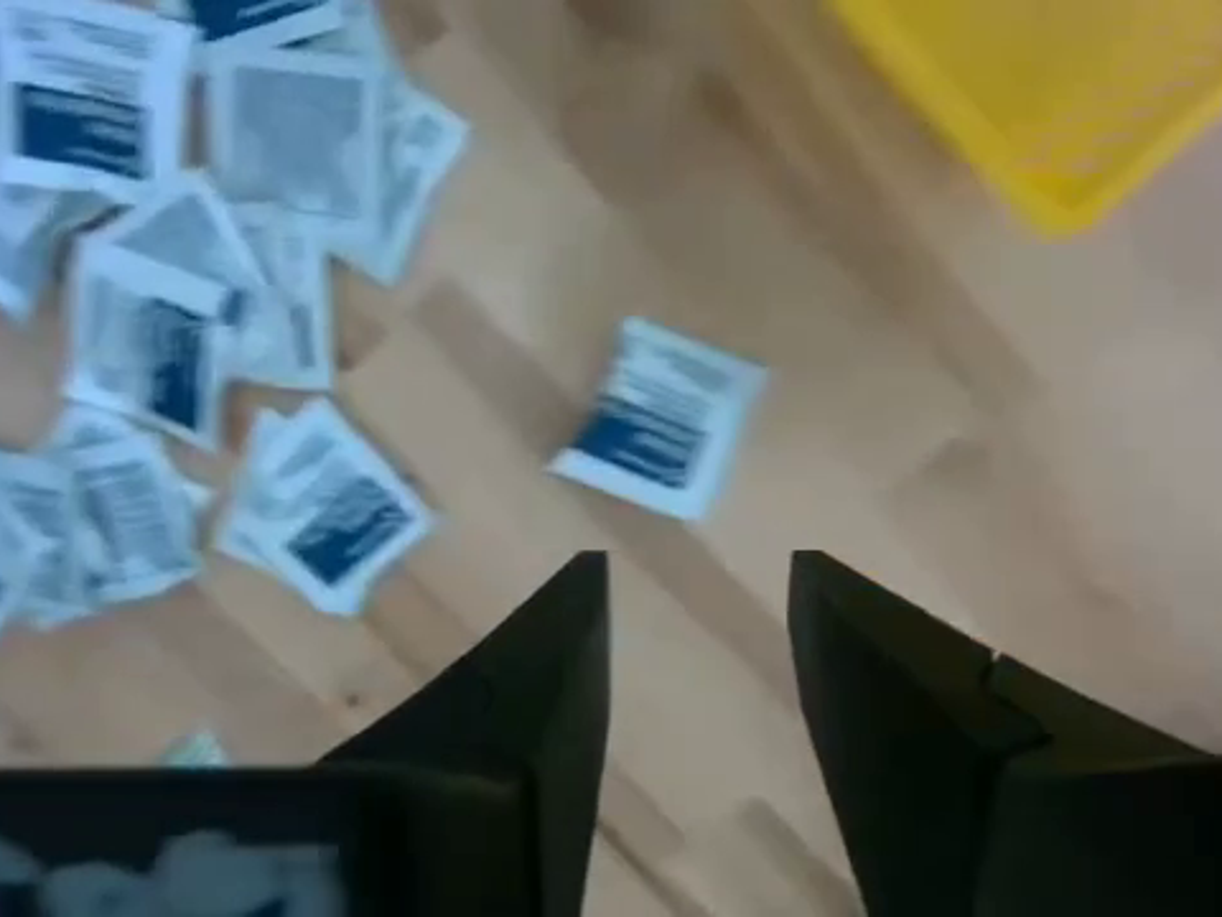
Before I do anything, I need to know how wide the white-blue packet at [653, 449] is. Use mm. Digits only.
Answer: 42
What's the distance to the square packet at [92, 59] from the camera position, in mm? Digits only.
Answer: 215
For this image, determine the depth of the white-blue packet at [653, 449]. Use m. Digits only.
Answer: 0.241
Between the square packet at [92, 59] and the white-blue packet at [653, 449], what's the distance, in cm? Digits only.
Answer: 18.1
